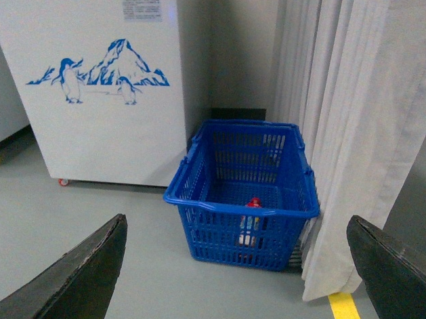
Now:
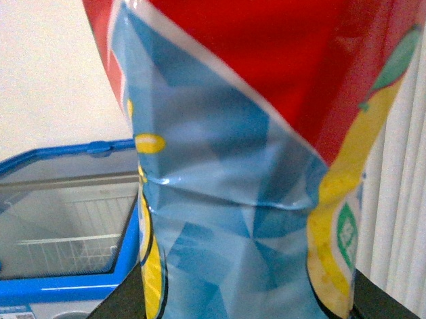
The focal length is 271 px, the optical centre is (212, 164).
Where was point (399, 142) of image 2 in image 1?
out of view
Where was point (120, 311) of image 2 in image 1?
on the gripper
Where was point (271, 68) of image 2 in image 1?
out of view
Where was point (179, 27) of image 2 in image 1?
out of view
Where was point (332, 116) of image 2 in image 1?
out of view
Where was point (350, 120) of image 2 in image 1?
out of view
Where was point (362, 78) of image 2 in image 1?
out of view
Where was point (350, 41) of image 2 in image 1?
out of view
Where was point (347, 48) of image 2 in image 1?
out of view
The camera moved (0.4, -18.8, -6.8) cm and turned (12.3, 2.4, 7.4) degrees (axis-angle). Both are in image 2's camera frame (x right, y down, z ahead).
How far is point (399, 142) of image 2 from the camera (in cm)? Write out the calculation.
In image 1: out of view, so can't triangulate
Depth ~ 41.3 cm
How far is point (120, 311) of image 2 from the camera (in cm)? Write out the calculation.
In image 1: it moves with the camera, so can't triangulate
Depth ~ 6.2 cm
